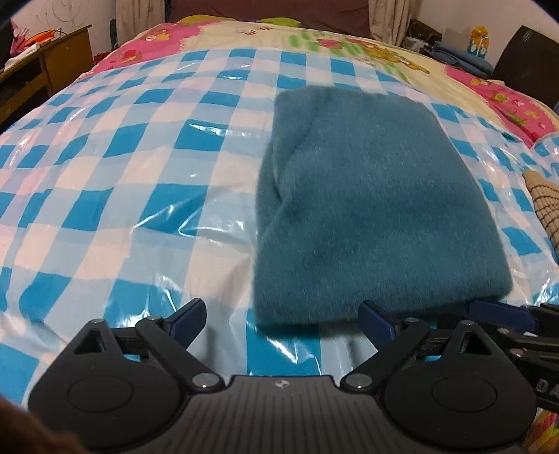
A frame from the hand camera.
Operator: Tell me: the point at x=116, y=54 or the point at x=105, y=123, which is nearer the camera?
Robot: the point at x=105, y=123
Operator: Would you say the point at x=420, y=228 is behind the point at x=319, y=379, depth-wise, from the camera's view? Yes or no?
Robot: yes
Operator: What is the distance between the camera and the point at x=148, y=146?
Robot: 0.263 m
